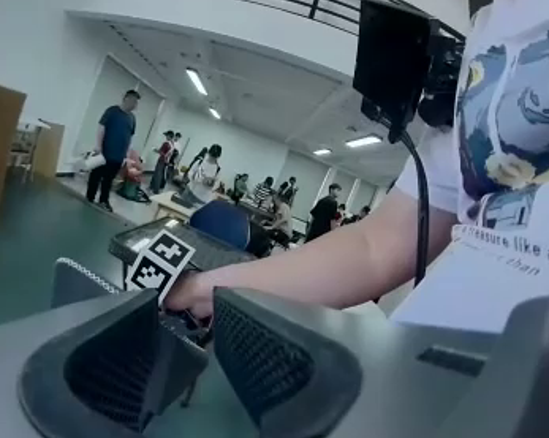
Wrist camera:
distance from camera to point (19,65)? 56.6 in.
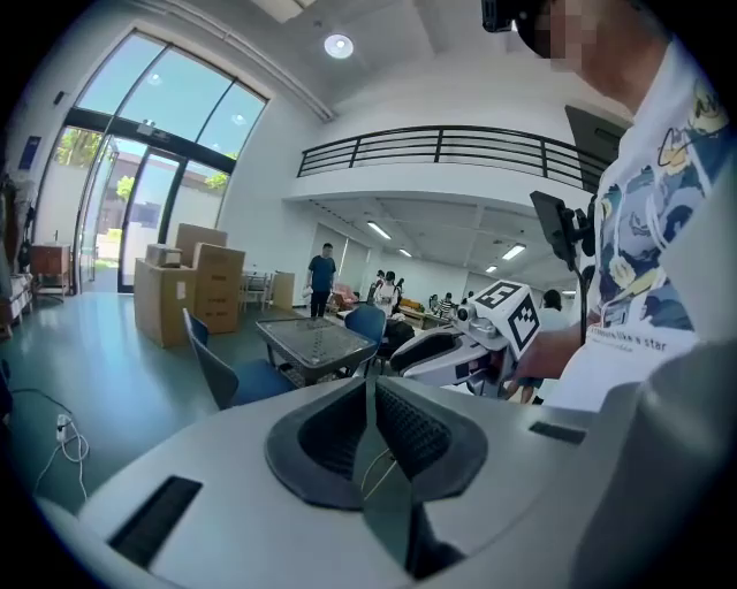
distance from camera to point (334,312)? 211.4 in.
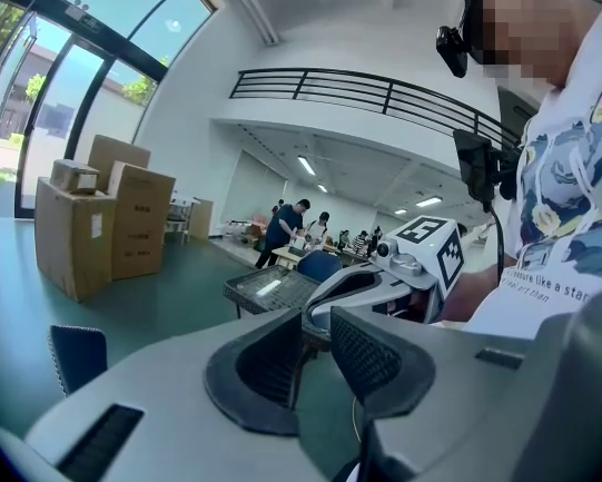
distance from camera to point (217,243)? 156.2 in.
